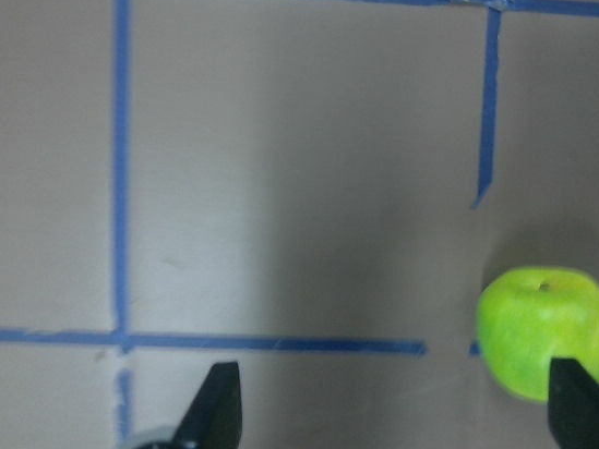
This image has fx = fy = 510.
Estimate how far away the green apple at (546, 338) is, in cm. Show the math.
Physical size ≈ 7.9 cm
Edge pixels: (546, 267), (546, 400)
Size in pixels = 400 − 267 = 133 px
Distance from the camera = focal length × physical size / size in pixels = 510 × 7.9 / 133 = 30.3 cm
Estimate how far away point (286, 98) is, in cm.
33.7
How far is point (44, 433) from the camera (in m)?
0.345
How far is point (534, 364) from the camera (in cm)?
28.6
